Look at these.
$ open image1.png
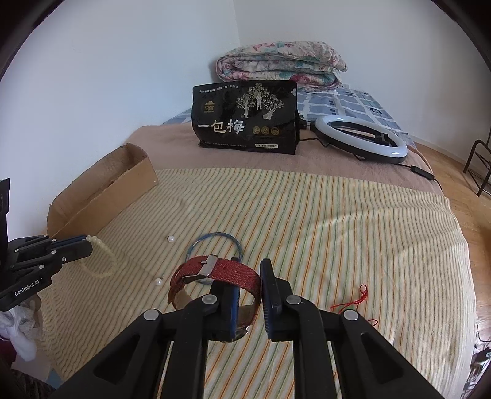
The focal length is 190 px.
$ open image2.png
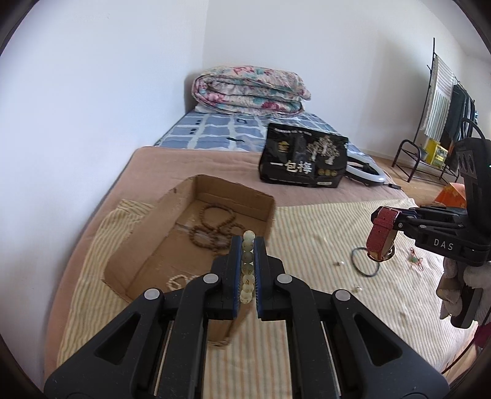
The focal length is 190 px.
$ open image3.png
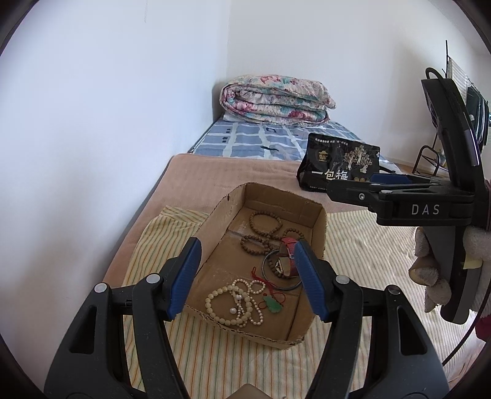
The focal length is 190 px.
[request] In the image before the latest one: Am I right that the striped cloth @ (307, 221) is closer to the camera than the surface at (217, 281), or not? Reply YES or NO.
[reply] NO.
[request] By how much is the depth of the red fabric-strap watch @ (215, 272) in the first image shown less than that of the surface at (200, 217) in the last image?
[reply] 28.3 centimeters.
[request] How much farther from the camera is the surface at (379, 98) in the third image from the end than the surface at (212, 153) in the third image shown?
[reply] 32.1 centimeters.
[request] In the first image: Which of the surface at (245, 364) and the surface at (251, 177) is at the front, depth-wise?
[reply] The surface at (245, 364).
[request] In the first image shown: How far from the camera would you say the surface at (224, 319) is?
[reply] 6.7 centimeters.
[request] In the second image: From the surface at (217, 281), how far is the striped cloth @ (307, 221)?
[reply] 34.3 centimeters.
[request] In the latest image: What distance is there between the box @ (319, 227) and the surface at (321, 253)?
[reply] 7.1 centimeters.
